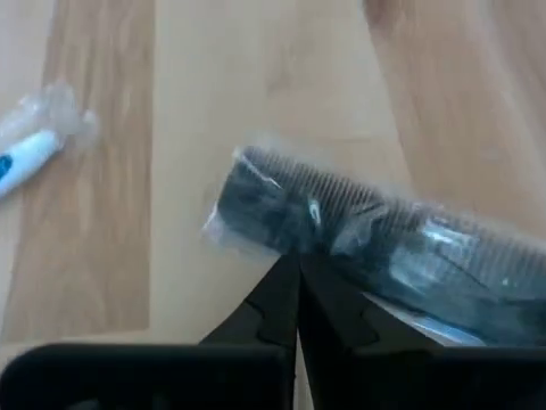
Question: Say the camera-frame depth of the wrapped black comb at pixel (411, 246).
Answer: 114 mm

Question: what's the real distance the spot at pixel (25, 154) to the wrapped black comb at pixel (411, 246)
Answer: 132 mm

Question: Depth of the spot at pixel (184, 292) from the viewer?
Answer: 111 mm

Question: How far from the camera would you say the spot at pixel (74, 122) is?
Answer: 135 mm

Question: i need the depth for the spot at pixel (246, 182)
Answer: 122 mm

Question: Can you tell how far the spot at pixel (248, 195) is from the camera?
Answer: 121 mm

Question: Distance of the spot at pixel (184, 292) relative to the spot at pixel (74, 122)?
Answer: 78 mm

